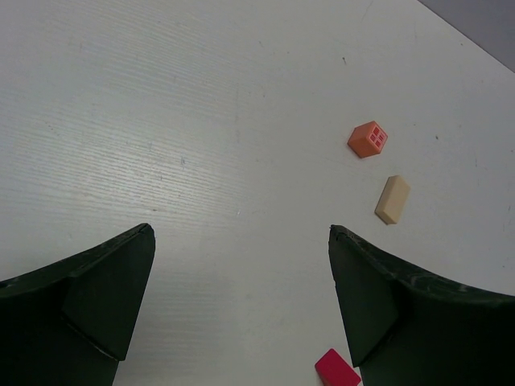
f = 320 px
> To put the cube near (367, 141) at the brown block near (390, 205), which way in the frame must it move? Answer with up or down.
down
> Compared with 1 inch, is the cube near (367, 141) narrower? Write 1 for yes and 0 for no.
0
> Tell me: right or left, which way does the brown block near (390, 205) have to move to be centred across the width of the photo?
left
